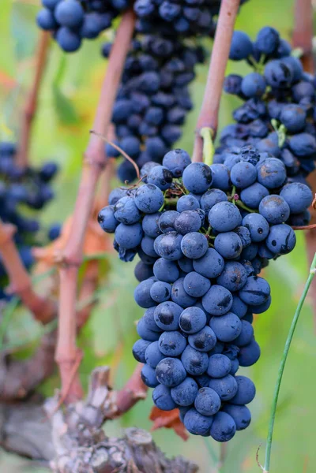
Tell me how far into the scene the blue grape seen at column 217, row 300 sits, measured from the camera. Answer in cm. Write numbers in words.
Forty-four centimetres
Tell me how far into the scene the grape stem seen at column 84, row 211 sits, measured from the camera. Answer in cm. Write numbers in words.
Sixty centimetres
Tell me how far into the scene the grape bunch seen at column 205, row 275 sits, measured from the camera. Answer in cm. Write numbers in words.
Forty-four centimetres
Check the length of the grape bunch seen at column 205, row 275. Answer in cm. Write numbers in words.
Sixteen centimetres
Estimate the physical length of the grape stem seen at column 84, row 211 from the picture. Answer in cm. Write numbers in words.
Thirty centimetres
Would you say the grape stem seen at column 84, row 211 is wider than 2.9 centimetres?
No
